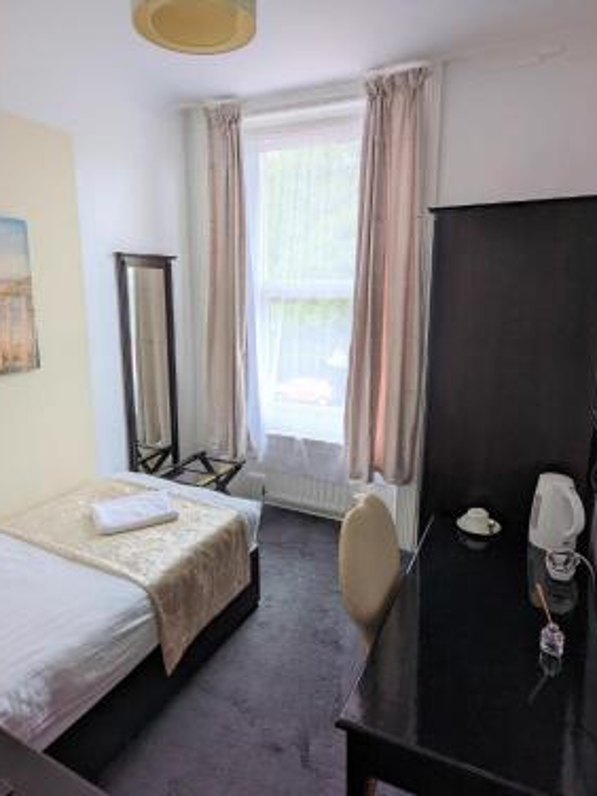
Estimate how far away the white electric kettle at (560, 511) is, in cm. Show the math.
Edges: (555, 472), (555, 551)
True size ~ 26.5 cm
Apparent size = 551 - 472 = 79 px
Focal length ~ 510 px
Depth = focal length * true size / apparent size = 510 * 26.5 / 79 = 171.1 cm
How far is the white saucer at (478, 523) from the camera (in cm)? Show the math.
Edges: (456, 523), (500, 527)
True size ~ 16.4 cm
Apparent size = sqrt((500 - 456)**2 + (527 - 523)**2) = 44 px
Depth = focal length * true size / apparent size = 510 * 16.4 / 44 = 190.1 cm
